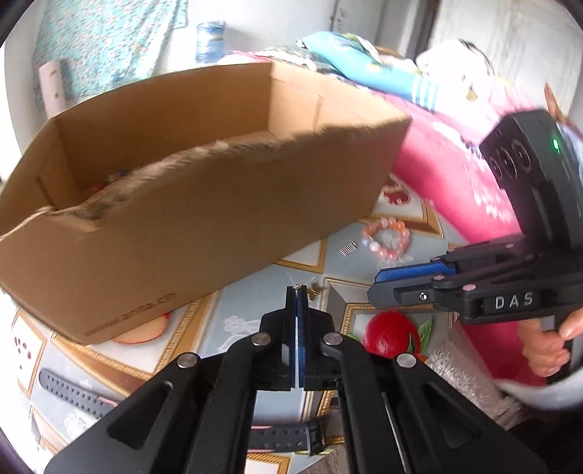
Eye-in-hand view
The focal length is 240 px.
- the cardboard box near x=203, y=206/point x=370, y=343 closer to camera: the cardboard box near x=203, y=206
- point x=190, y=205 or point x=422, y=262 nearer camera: point x=190, y=205
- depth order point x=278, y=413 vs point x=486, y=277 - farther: point x=278, y=413
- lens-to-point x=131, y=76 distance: 48.1 inches
